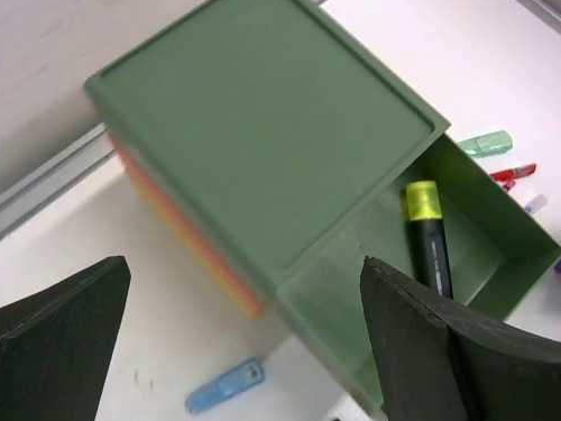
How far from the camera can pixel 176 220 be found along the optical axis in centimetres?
38.7

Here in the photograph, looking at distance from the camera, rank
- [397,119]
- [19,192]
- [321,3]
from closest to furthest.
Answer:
[397,119] < [19,192] < [321,3]

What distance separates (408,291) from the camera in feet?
0.357

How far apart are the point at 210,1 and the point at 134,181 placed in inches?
8.30

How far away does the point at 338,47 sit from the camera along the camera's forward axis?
0.341 meters

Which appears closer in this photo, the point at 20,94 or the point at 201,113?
the point at 201,113

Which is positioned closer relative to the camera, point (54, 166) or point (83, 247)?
point (83, 247)

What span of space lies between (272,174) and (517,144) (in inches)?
17.36

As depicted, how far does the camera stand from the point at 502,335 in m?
0.082

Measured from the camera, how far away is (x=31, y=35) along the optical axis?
41.0cm

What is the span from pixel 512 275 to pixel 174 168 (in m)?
0.272

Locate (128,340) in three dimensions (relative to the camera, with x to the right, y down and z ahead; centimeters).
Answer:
(-16.2, 13.8, 45.8)

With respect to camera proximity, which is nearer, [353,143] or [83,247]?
[353,143]

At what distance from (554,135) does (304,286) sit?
467 mm

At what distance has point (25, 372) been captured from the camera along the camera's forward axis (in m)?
0.084

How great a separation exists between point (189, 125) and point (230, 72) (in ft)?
0.174

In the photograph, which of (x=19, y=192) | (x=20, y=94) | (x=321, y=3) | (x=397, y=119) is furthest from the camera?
(x=321, y=3)

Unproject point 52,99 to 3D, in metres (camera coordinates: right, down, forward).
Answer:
(-0.261, -0.127, 0.488)

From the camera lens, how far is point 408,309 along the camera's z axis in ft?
0.334

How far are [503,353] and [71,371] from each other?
9.4cm

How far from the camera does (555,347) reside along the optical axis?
74 mm

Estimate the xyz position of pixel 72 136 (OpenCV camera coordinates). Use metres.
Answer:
(-0.263, -0.093, 0.541)

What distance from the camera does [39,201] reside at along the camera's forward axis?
50.4cm
